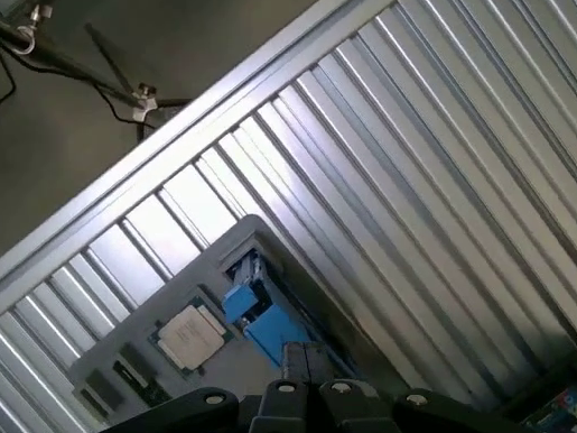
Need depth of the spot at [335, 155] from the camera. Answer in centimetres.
36 cm

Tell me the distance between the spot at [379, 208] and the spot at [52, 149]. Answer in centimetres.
105 cm

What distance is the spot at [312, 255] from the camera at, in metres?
0.36 m

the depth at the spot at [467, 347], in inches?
15 in

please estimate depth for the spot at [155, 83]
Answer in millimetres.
1115 mm

